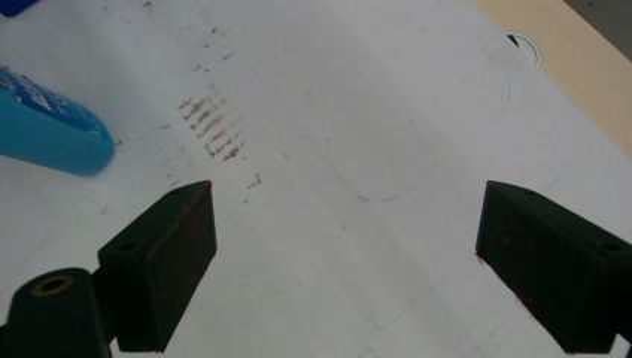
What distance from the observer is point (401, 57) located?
0.317 m

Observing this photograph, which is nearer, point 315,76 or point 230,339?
point 230,339

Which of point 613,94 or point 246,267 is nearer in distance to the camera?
point 246,267

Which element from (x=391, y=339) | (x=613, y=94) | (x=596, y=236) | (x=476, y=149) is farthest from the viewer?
(x=613, y=94)

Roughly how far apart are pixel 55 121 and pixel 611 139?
49.0 cm

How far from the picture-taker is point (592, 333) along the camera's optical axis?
0.063m

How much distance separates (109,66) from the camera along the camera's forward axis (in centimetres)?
32.5

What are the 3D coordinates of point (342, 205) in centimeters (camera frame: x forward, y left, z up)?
(29.2, -2.4, -2.4)

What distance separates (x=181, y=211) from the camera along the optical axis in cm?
7.8

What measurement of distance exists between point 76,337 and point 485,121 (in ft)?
1.081

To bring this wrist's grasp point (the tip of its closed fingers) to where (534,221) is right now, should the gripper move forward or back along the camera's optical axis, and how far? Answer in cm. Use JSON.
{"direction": "back", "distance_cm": 4.0}

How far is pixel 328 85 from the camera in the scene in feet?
1.029

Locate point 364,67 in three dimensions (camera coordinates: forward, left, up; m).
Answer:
(0.316, -0.048, 0.108)

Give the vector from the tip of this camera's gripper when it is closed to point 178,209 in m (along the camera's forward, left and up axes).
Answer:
(-0.034, 0.042, -0.001)

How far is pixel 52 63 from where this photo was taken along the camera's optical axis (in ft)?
1.076

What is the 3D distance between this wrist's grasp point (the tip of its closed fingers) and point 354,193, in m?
0.183

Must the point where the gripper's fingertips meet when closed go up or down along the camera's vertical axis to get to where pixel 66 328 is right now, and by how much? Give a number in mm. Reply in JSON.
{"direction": "down", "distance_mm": 17}

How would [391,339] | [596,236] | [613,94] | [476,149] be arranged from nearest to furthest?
[596,236] → [391,339] → [476,149] → [613,94]

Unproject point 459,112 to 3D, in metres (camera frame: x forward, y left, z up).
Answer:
(0.304, -0.136, 0.062)

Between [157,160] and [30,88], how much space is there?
10.3 centimetres

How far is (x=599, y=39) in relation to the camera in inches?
13.20

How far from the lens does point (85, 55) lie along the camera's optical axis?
32.9 cm

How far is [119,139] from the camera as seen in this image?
310mm

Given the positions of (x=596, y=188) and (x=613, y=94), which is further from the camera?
(x=613, y=94)

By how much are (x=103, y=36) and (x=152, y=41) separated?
0.053 meters

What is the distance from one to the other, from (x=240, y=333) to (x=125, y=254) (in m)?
0.244
